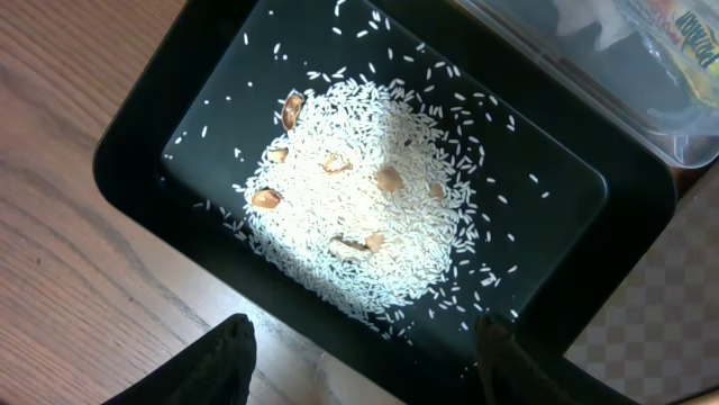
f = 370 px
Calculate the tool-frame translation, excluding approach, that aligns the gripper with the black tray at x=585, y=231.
14.4 centimetres right, 4.6 centimetres down

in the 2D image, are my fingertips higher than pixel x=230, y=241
no

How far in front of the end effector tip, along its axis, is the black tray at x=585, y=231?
13.1 centimetres

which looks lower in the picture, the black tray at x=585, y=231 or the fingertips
the fingertips

